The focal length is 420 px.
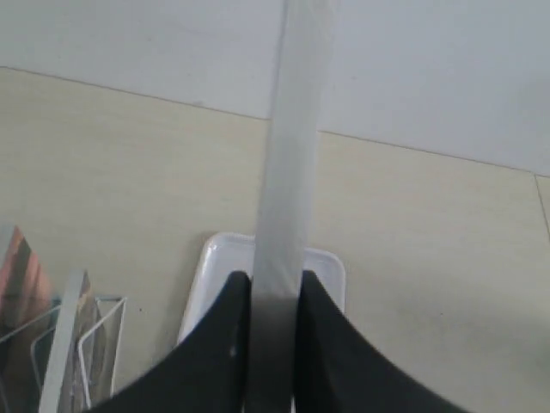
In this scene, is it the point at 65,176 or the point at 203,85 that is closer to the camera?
the point at 65,176

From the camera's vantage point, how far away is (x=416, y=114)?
0.668m

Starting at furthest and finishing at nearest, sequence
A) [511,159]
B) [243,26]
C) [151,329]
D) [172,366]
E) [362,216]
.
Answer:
[511,159] > [362,216] > [243,26] > [151,329] > [172,366]

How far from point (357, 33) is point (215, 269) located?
365 mm

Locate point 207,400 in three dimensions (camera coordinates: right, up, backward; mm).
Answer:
(-10, -31, -62)

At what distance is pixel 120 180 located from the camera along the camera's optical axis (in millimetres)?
624

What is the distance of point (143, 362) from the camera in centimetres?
49.2

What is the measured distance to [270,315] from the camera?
0.310 ft

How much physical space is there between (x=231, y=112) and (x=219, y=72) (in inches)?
3.39

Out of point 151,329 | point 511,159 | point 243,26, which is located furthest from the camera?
point 511,159

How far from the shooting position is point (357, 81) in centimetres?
63.0

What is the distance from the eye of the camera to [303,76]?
8.7cm

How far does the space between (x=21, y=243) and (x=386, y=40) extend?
0.482 metres

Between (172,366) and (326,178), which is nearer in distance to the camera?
(172,366)

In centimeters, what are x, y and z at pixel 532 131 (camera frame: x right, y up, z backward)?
(40.1, 8.9, -66.3)

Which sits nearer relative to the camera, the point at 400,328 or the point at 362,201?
the point at 400,328

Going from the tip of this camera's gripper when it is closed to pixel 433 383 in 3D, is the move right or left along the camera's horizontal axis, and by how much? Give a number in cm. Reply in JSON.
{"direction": "right", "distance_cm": 19.7}

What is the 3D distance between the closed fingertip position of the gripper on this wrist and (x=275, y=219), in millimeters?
38

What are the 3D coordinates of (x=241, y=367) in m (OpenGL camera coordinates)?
(-0.007, -0.038, -0.091)

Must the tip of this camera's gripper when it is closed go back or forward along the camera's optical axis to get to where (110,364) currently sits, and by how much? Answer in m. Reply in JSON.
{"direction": "forward", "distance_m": 0.367}

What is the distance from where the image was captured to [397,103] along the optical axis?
25.79 inches

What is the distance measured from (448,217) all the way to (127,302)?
0.486 meters

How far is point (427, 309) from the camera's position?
0.579 metres

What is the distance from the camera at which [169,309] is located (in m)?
0.530

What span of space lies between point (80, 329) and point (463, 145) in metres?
0.631

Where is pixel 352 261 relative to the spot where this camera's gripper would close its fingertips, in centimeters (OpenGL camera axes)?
(11.3, -7.2, -48.3)

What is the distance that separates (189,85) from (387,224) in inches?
15.15
